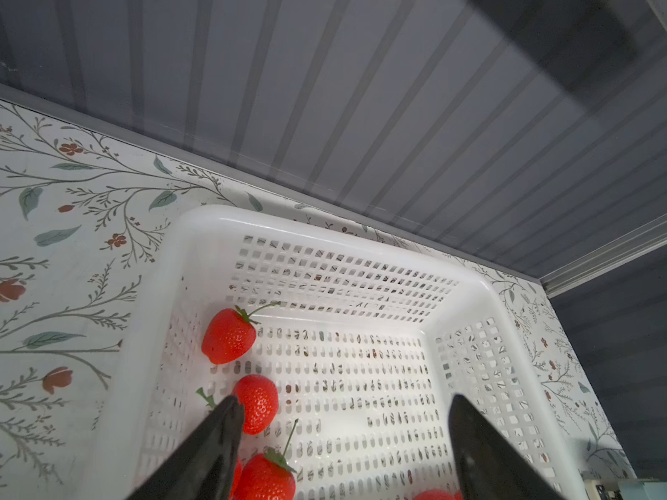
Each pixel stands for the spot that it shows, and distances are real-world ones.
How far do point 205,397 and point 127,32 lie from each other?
1.084ft

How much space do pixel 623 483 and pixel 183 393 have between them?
54.5cm

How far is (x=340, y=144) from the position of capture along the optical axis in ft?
1.261

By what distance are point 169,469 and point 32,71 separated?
43.3cm

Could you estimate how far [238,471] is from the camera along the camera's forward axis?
19.8 cm

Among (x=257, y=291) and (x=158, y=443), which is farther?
(x=257, y=291)

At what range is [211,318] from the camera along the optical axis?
10.54 inches

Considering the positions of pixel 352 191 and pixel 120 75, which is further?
pixel 352 191

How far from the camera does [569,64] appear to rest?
310mm

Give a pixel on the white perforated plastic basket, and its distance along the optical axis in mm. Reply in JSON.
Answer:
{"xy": [335, 247], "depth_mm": 248}

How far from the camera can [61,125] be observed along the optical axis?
0.298 m

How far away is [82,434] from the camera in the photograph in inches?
7.64

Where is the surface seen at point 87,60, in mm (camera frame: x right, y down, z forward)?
(-256, -185, 300)

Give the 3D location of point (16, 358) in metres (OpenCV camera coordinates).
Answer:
(-0.216, 0.069, 0.199)

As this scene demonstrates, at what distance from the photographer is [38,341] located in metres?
0.208

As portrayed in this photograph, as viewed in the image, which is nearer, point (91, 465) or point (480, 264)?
point (91, 465)

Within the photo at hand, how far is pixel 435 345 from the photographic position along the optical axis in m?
0.366

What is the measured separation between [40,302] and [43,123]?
184 millimetres
